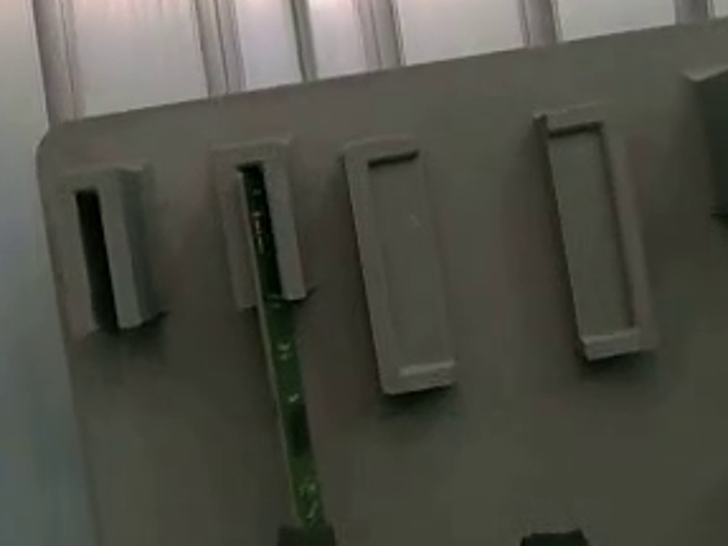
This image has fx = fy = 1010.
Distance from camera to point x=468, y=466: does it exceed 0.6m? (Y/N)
N
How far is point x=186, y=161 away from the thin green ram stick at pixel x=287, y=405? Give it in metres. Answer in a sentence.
I get 0.062m.
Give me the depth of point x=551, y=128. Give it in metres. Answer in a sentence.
It's about 0.230m away.
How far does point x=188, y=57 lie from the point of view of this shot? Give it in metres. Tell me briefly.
Maybe 0.245m.
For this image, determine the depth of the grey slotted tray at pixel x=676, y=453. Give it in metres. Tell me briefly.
Close to 0.246m.
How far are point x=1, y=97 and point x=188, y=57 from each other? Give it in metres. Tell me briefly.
0.047m
